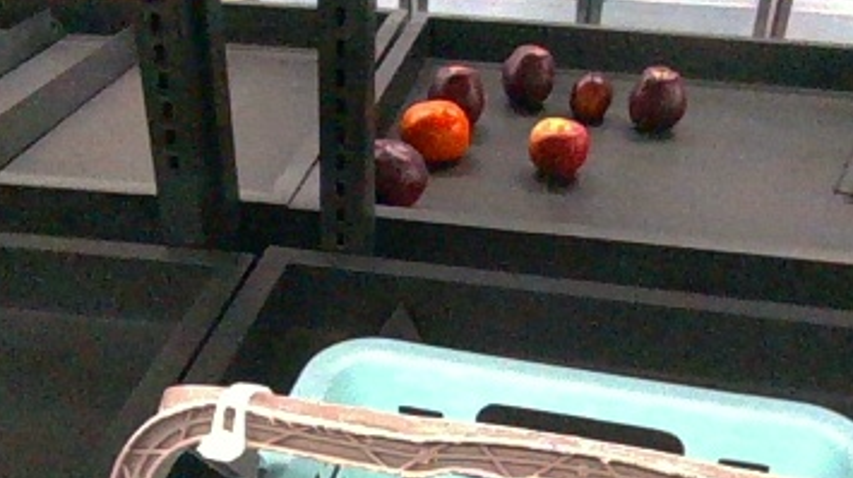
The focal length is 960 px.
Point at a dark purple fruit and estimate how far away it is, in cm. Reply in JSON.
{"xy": [532, 68], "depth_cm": 142.9}
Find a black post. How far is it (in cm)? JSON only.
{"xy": [344, 212], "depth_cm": 83.9}
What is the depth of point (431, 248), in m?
0.922
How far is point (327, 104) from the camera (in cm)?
78.4
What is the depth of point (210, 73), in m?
0.822
